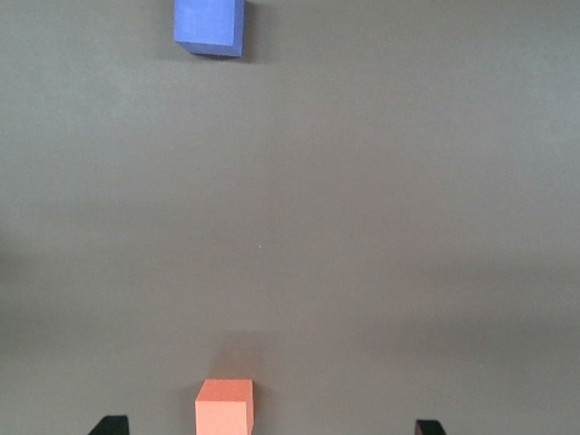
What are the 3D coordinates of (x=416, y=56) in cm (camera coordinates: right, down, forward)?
(14.2, -17.9, 54.9)

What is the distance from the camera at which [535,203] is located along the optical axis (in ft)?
1.852

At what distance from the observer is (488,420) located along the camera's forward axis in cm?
60.3

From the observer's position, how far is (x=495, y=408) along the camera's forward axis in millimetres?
601

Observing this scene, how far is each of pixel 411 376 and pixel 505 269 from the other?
0.585ft

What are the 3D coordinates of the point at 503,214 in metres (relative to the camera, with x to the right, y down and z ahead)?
(0.254, -0.004, 0.568)

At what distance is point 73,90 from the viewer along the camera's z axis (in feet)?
1.867

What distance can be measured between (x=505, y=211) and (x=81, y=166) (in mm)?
504

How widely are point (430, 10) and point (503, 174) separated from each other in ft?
0.662

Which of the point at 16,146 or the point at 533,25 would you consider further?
the point at 16,146

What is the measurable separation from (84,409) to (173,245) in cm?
25.4

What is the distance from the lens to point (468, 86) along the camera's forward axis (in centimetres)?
55.0

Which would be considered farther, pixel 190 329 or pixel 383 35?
pixel 190 329

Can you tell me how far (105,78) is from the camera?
1.858ft

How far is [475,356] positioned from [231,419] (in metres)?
0.312

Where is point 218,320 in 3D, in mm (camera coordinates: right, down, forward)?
(-89, 129, 600)

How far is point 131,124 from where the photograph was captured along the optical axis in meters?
0.572

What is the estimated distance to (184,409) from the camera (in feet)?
2.027

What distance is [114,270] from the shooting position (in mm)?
596

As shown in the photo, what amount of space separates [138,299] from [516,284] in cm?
46.8

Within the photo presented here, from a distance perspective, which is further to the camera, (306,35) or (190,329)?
(190,329)
